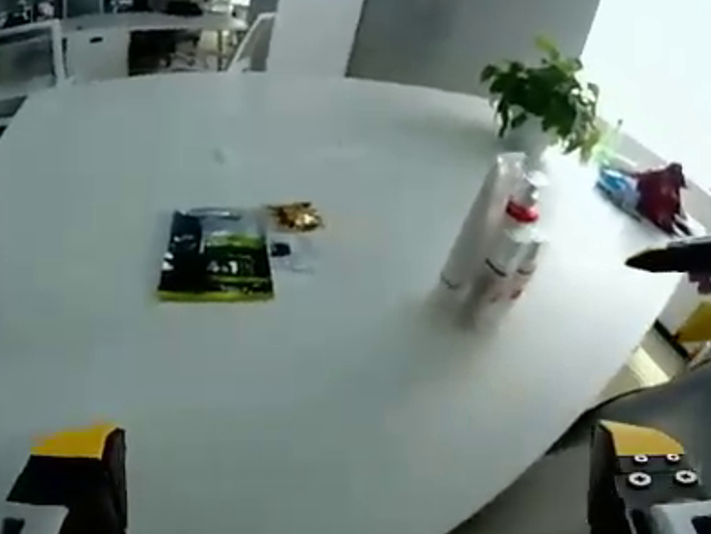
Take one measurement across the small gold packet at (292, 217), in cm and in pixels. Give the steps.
Real size: about 6.5 cm
Edge pixels: (272, 217), (321, 217)
Apparent size = 321 - 272 = 49 px
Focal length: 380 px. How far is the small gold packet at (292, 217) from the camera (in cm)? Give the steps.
Distance = focal length * real size / apparent size = 380 * 6.5 / 49 = 50.4 cm
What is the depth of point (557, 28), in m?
2.03
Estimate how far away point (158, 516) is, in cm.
18.9
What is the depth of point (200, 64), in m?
3.21
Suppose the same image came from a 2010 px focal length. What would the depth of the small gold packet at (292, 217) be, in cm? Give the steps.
Distance = focal length * real size / apparent size = 2010 * 6.5 / 49 = 266.6 cm
